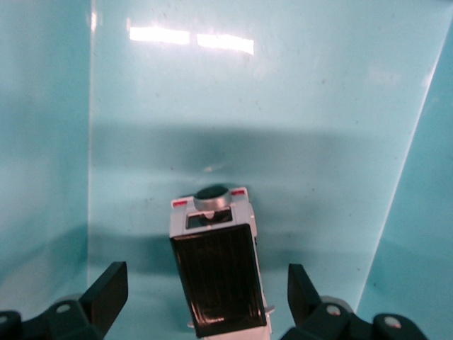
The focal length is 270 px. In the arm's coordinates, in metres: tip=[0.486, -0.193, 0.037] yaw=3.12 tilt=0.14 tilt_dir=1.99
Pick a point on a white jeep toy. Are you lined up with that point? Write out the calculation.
White jeep toy: pixel (217, 266)
Spot straight below the gripper: (210, 270)
Error right in the image ≈ 0.005 m
Error up in the image ≈ 0.010 m
Image right, in the arm's axes = (cos(yaw), sin(yaw)) = (cos(3.12), sin(3.12)) = (-1.000, 0.022)
Image up, in the arm's axes = (-sin(yaw), cos(yaw)) = (-0.022, -1.000)
Move = error right * image right + error up * image up = 0.005 * (-1.000, 0.022) + 0.010 * (-0.022, -1.000) = (-0.005, -0.010) m
Target = tip + move = (0.486, -0.193) + (-0.005, -0.010) = (0.481, -0.203) m
Distance to move = sqrt((-0.005)^2 + (-0.010)^2) = 0.011 m
Lined up (within 0.02 m)? 0.011 < 0.02, so yes
